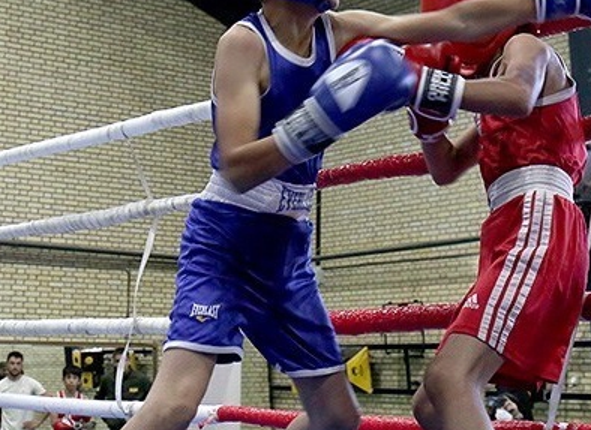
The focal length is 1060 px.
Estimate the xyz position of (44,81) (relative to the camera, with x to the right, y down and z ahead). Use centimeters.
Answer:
(-267, -141, 1157)

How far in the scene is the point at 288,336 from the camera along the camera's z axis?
6.61 feet

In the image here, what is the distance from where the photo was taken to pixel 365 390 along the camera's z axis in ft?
36.9

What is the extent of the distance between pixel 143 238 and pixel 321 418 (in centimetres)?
1029

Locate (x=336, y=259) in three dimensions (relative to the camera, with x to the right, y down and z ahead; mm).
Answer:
(479, 522, 12280)

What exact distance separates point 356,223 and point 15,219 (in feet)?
12.2

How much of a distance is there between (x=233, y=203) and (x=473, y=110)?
1.56 feet

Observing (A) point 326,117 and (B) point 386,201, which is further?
(B) point 386,201

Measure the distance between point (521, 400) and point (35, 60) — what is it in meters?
6.37

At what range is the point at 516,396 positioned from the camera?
8367 millimetres

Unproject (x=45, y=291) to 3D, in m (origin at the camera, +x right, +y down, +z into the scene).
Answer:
(-2.63, 0.81, 11.34)

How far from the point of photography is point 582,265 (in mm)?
2025

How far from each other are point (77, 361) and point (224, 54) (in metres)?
9.60

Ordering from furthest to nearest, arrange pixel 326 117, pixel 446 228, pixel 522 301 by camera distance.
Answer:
pixel 446 228 → pixel 522 301 → pixel 326 117

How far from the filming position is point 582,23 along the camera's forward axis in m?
2.47

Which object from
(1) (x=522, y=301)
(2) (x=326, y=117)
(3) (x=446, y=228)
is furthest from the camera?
(3) (x=446, y=228)

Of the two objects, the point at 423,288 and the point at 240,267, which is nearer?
the point at 240,267

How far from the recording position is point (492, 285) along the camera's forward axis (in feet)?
6.32

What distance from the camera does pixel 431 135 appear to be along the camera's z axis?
6.85 ft

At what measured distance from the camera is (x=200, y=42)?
12.8 m

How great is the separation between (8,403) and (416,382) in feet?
24.8

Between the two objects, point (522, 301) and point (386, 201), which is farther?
point (386, 201)

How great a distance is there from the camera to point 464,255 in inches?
414
